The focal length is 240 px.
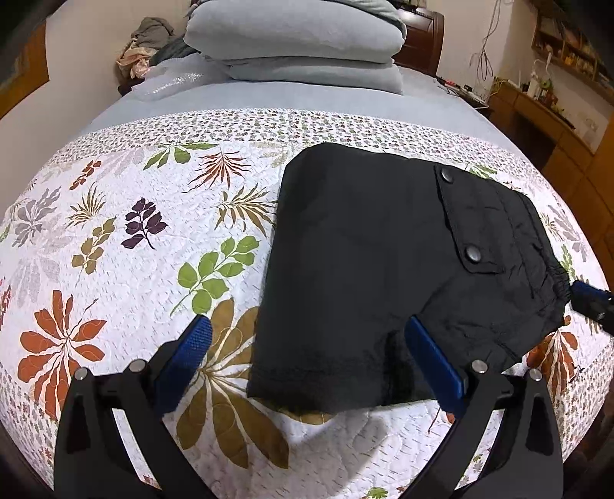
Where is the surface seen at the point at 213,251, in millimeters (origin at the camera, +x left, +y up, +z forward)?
(97, 2, 229)

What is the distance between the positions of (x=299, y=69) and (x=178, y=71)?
448mm

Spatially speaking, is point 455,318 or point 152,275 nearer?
point 455,318

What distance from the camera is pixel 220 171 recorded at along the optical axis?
0.32 meters

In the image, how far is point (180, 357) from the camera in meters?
0.08

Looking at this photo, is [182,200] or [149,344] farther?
[182,200]

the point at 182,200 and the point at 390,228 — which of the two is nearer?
the point at 390,228

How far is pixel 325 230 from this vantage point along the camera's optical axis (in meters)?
0.17

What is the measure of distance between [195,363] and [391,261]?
5.32 inches

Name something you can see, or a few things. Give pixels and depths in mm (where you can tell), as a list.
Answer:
- wooden headboard [422, 38]
- leaf-patterned quilt [127, 238]: 225 mm
- gathered waistband [553, 280]

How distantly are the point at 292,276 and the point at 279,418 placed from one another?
4.17 inches

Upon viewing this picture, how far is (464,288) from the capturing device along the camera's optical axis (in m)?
0.15

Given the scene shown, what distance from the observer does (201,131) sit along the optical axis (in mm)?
397

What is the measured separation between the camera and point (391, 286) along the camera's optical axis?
5.77 inches

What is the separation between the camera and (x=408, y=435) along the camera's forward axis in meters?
0.13

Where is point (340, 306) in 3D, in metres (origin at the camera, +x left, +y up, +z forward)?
(-0.019, -0.032, 0.138)

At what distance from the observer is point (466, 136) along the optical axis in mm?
497

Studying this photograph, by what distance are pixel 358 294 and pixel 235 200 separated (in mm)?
208
